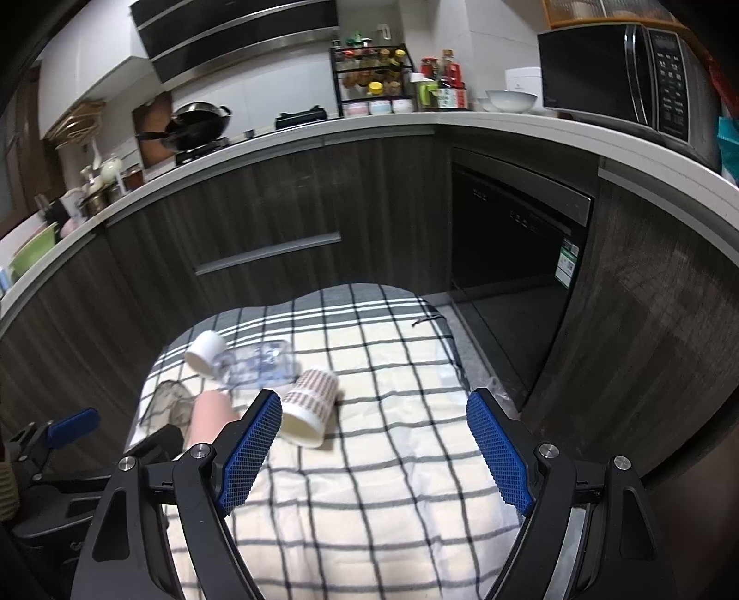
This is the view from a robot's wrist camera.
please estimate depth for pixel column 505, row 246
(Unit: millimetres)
636 mm
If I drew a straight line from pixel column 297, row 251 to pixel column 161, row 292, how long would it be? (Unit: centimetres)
64 cm
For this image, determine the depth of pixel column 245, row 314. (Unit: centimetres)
57 cm
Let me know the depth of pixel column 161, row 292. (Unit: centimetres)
96 cm
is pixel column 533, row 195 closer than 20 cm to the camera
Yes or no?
No
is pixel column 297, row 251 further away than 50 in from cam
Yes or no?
No
